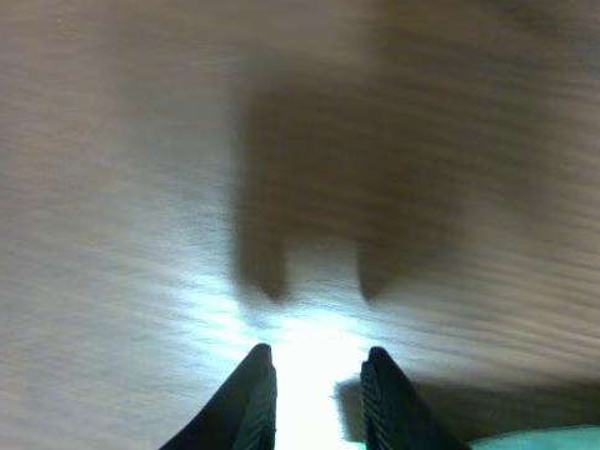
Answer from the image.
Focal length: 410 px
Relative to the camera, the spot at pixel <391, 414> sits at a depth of 6.3 cm.
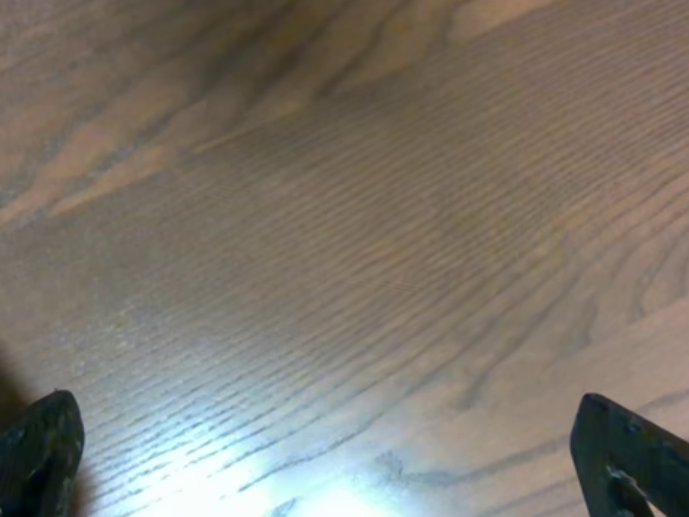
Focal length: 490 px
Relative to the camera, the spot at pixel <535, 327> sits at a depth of 26.8 cm.
